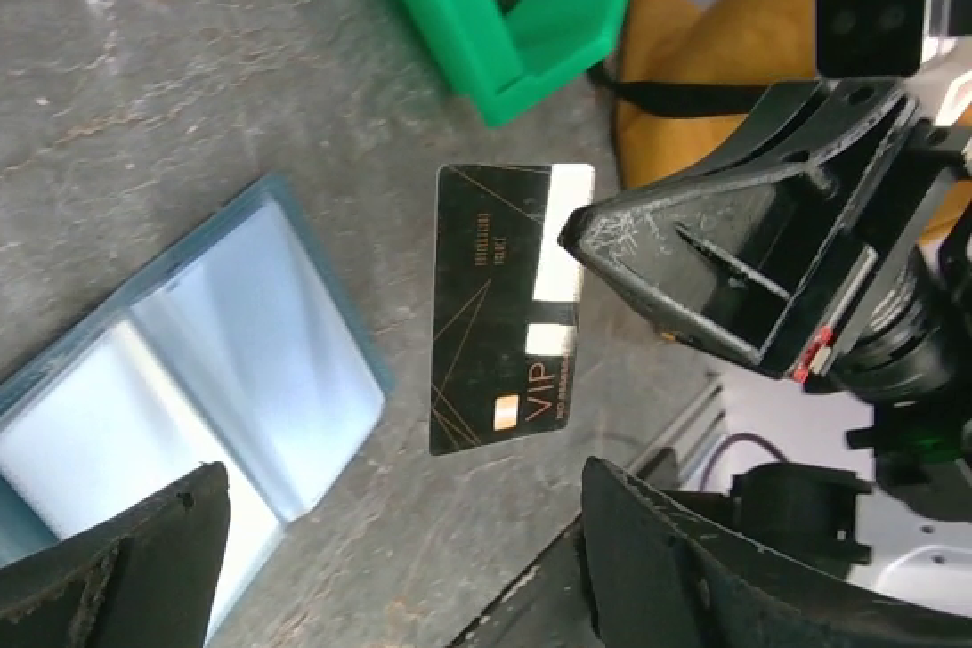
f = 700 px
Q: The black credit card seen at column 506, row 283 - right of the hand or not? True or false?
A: True
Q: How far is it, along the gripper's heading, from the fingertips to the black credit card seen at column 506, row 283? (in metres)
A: About 0.073 m
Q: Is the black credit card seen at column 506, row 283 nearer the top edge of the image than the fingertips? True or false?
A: True
